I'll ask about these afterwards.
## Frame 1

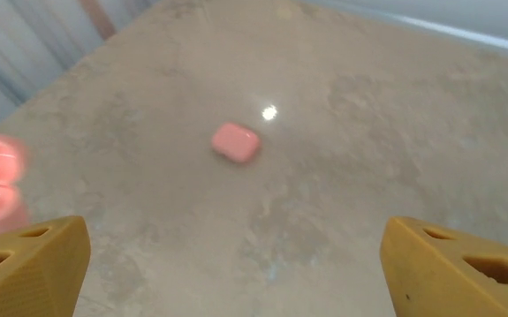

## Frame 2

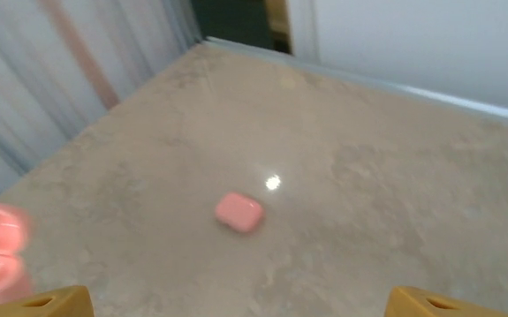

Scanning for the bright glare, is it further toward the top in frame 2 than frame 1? no
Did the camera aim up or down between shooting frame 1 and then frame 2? up
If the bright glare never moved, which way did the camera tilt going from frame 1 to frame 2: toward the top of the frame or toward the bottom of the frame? toward the top of the frame
